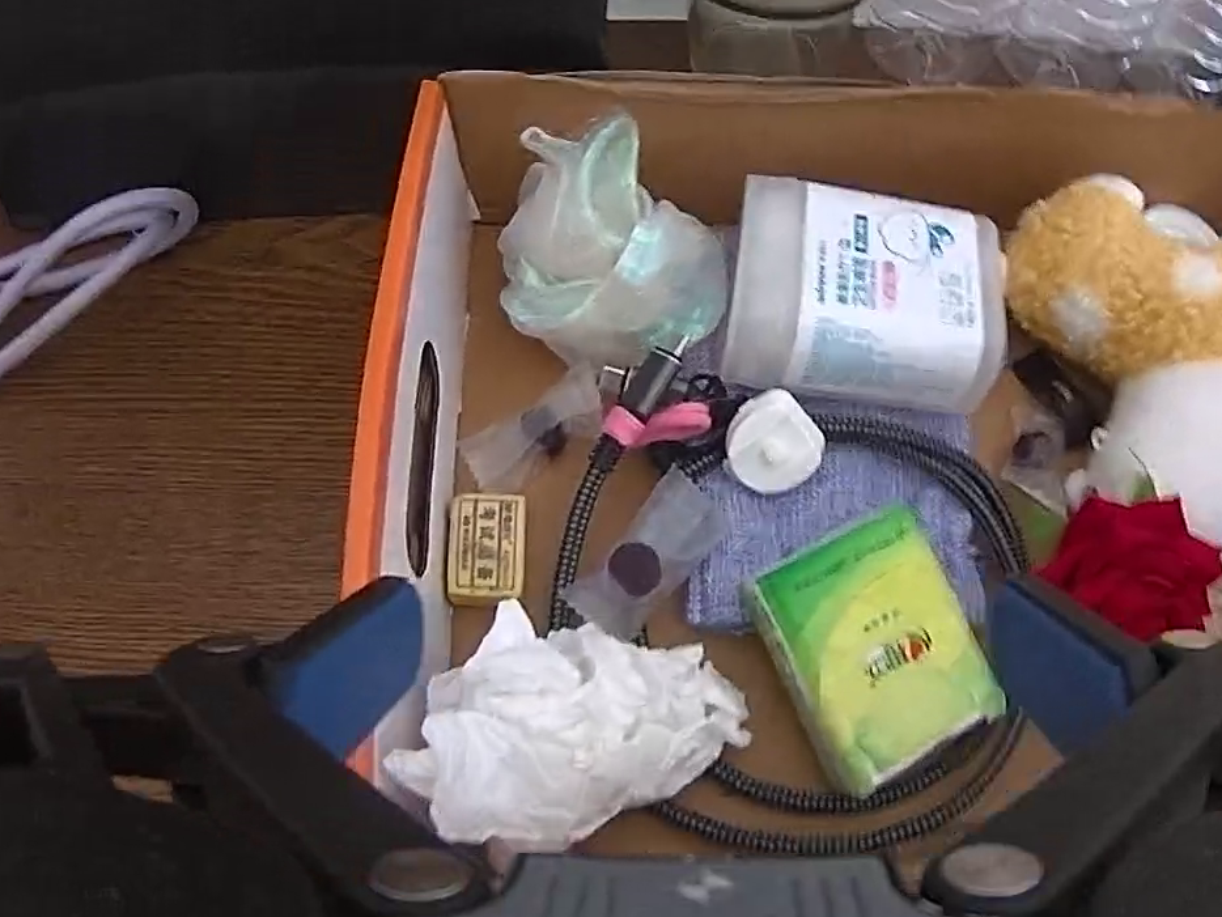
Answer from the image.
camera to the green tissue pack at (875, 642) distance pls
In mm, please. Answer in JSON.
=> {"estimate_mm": 243}
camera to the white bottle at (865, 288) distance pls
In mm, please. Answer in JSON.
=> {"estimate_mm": 284}
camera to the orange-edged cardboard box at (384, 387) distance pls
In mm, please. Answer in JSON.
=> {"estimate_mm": 229}
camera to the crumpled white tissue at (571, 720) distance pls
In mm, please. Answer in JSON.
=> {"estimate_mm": 214}
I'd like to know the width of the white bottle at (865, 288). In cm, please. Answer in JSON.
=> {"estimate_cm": 8.3}
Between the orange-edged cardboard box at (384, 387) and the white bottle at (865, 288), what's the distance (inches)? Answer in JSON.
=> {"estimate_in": 5.5}
